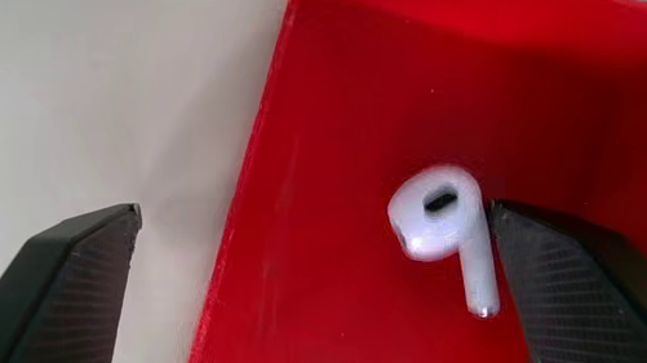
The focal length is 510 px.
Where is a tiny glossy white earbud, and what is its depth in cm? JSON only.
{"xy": [434, 212], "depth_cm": 9.4}
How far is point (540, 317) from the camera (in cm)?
8.2
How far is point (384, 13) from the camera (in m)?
0.100
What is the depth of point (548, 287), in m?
0.079
